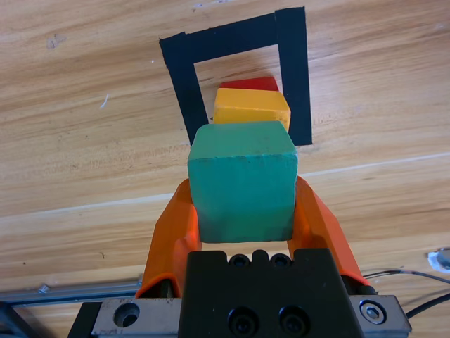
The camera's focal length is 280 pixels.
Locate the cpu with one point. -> I can't find the cpu in this picture.
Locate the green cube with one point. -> (242, 179)
